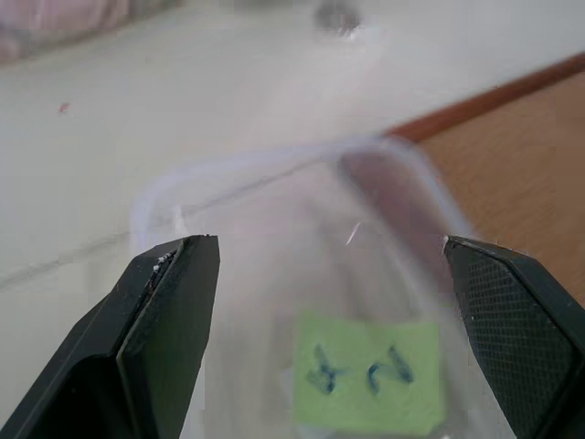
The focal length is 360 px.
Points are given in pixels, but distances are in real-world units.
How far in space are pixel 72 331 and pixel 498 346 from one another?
84 millimetres

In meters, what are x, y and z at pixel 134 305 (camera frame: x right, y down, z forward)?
(-0.028, 0.015, 0.063)

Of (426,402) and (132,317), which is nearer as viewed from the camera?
(132,317)

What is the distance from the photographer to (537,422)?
0.209ft

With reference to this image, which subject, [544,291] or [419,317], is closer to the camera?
[544,291]

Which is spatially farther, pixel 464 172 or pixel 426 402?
pixel 464 172

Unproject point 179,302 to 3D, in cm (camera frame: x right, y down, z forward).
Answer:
(-2.2, 1.6, 7.0)

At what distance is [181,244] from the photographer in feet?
0.278

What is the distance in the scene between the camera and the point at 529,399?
0.066m

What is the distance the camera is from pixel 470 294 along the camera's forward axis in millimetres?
88

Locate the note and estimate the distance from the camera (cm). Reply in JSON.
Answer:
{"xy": [369, 373], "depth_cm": 18.0}

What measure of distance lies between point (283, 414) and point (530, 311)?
135 mm

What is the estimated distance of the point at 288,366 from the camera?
0.181 m

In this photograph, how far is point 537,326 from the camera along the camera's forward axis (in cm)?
6.4

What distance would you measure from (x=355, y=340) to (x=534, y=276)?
0.131 metres

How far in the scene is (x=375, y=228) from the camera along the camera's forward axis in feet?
0.764

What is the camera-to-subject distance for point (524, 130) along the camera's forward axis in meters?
0.300

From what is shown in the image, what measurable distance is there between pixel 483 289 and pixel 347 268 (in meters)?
0.138
